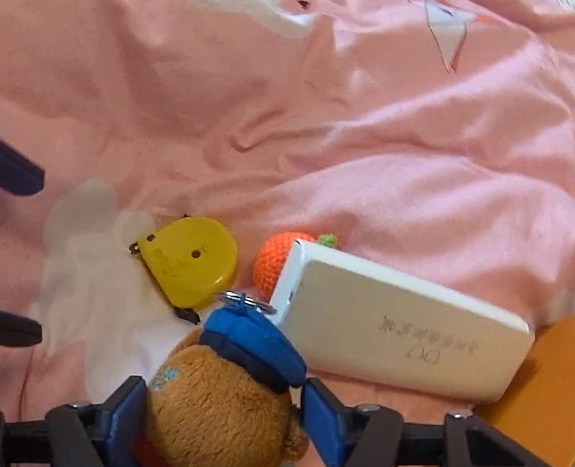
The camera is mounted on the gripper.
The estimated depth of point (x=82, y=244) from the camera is 21.0 cm.
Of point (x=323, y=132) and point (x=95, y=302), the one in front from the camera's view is point (x=95, y=302).
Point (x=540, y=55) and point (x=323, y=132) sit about 27.2 cm from each other.
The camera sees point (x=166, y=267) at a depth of 21.8 cm.
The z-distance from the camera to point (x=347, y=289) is 18.0 cm.
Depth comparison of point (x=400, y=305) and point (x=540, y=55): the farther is point (x=540, y=55).
